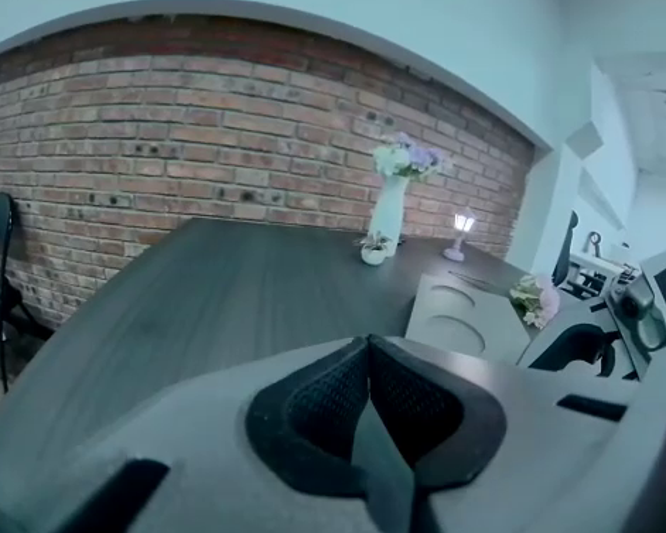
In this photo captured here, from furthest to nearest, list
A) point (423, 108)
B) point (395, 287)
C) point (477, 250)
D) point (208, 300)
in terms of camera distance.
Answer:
1. point (477, 250)
2. point (423, 108)
3. point (395, 287)
4. point (208, 300)

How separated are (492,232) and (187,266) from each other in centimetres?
136.2

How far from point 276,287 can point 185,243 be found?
0.276m

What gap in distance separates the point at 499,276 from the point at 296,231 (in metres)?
0.692

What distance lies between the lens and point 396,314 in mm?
359

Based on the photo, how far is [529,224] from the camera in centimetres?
95.4

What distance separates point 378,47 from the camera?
459 millimetres

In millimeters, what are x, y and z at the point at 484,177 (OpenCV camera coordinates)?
(753, -427, 846)

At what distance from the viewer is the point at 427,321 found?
265 mm

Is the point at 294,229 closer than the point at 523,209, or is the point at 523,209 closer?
the point at 294,229

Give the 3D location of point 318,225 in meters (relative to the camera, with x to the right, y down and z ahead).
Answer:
(-0.053, -0.149, 0.772)

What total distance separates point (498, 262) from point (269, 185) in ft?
3.049

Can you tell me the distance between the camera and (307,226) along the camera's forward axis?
0.764 m

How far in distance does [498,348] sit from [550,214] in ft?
4.104

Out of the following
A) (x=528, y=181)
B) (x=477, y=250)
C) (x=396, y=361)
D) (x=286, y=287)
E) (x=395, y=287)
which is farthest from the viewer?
(x=528, y=181)

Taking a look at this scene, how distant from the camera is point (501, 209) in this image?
3.161 ft

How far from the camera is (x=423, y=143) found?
2.345 ft

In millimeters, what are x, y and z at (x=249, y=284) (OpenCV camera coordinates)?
(-147, 35, 375)

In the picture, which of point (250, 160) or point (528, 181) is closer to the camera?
point (250, 160)

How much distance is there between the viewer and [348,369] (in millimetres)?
94

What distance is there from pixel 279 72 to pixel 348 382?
0.806m

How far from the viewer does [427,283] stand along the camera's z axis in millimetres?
370
